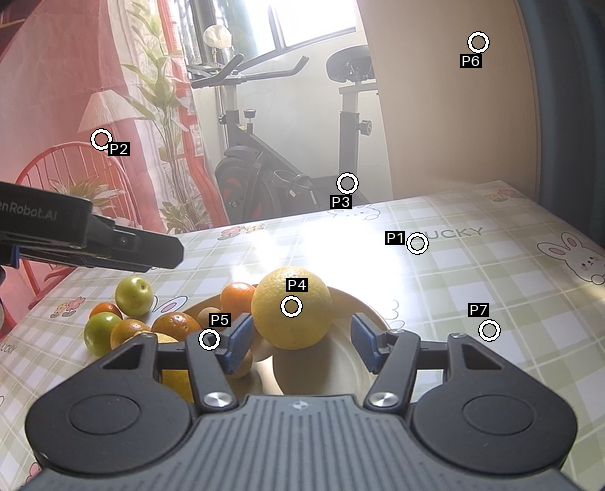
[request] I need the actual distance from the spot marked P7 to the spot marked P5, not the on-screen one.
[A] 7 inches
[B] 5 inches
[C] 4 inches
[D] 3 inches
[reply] A
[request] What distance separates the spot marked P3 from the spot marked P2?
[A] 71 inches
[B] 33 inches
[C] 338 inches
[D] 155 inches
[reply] B
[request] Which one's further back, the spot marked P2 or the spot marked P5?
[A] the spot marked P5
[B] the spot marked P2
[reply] B
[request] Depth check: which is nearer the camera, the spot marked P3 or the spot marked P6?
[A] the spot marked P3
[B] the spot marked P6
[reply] B
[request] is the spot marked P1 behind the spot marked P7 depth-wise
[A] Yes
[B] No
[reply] A
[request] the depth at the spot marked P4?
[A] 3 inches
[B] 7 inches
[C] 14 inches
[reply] B
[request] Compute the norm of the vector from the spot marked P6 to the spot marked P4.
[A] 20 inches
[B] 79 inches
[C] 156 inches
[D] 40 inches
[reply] A
